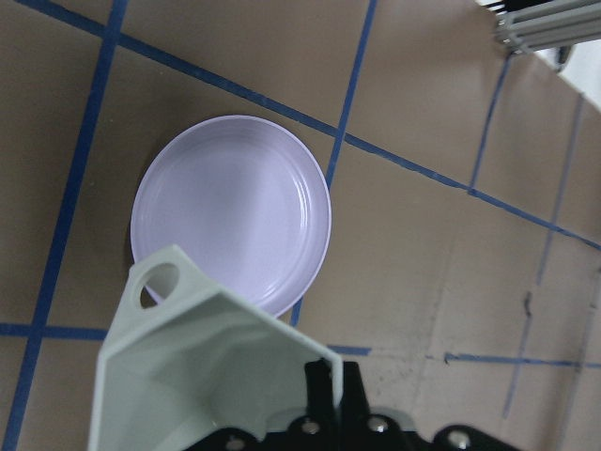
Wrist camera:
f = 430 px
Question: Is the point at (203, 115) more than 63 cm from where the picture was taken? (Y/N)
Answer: N.

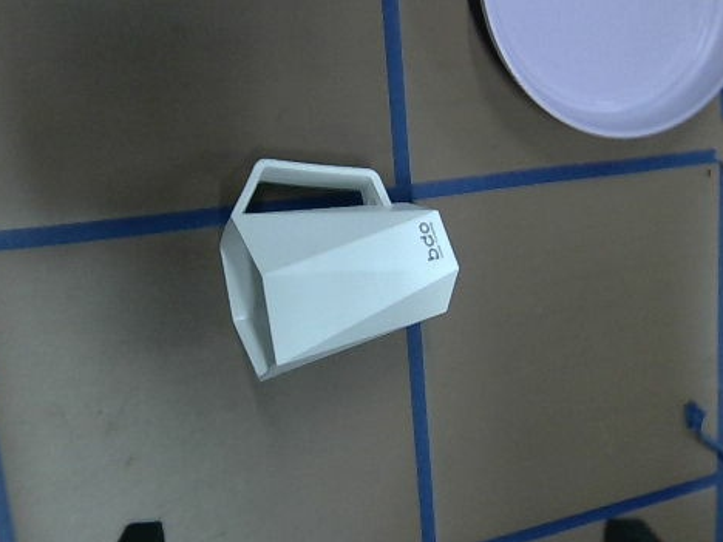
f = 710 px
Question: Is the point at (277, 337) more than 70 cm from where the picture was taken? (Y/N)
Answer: N.

